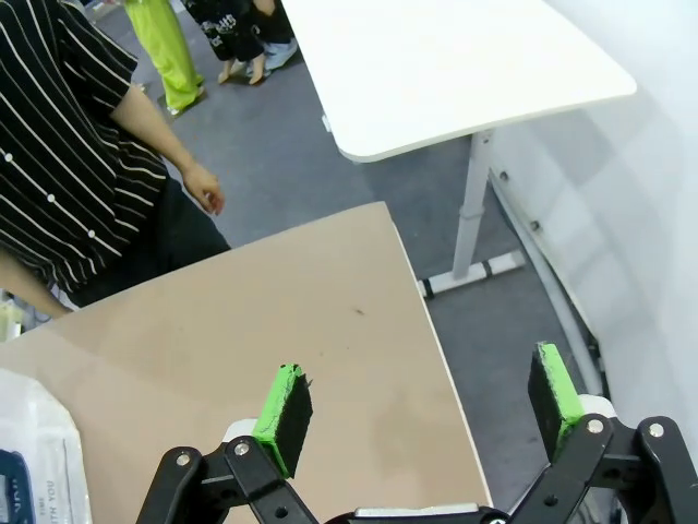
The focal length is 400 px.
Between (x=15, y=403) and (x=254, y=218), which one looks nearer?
(x=15, y=403)

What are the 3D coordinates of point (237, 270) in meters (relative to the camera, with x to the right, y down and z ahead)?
(-0.145, -0.005, 0.532)

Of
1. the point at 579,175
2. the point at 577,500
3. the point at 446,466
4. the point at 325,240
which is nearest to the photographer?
the point at 577,500

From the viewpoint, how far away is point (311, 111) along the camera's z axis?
6.892 ft

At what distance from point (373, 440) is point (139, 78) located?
324.6 cm

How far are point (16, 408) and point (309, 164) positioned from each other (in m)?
1.658

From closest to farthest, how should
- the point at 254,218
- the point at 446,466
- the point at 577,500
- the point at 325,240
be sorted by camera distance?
the point at 577,500
the point at 446,466
the point at 325,240
the point at 254,218

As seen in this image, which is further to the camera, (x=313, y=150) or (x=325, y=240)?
(x=313, y=150)

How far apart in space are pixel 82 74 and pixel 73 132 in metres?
0.102

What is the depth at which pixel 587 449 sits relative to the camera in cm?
6.9

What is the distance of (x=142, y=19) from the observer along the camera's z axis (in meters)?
1.617

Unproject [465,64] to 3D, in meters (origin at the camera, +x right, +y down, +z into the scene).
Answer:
(0.233, -0.400, 0.667)

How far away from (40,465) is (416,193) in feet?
5.389

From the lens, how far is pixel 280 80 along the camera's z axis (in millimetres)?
2300

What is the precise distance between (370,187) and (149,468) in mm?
1545

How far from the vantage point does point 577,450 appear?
7.0cm

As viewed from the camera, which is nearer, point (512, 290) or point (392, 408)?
point (392, 408)

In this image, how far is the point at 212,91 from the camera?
2.357 metres

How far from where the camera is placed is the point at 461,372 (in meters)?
1.339

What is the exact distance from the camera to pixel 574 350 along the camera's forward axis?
4.131 ft

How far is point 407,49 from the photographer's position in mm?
712

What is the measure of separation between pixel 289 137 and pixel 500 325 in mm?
1411

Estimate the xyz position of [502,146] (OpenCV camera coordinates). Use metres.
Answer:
(0.691, -0.552, 1.581)
